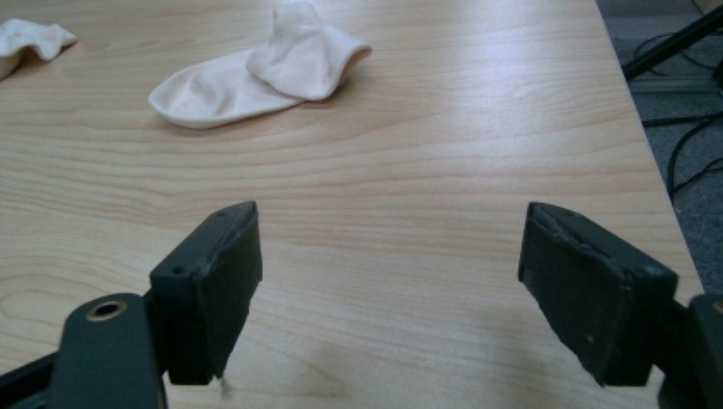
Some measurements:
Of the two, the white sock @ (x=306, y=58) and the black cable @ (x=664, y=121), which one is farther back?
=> black cable
